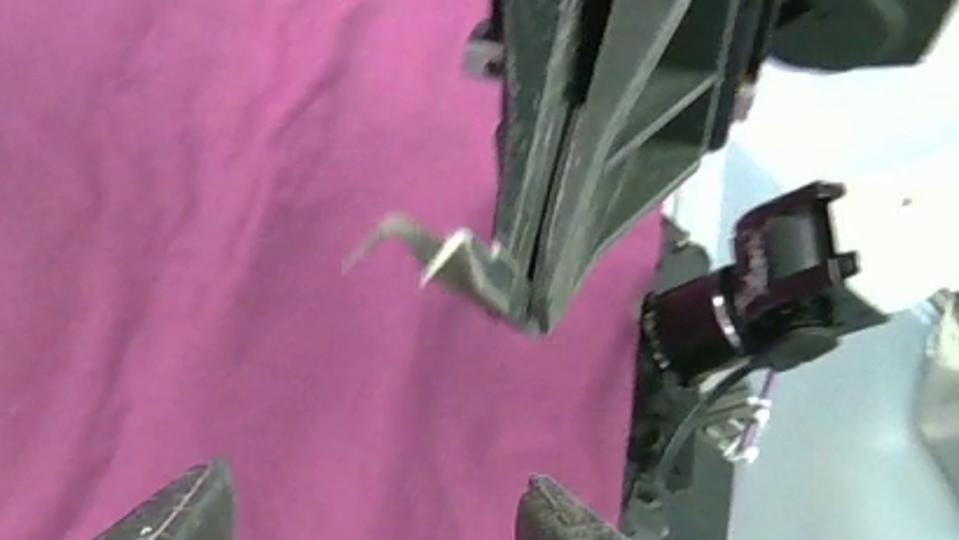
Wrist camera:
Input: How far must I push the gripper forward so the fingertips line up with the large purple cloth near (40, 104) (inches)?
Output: About 10.3 inches.
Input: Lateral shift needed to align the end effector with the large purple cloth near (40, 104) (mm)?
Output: Something like 147 millimeters left.
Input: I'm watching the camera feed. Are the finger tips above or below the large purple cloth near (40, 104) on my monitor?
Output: In the picture, the finger tips are below the large purple cloth near (40, 104).
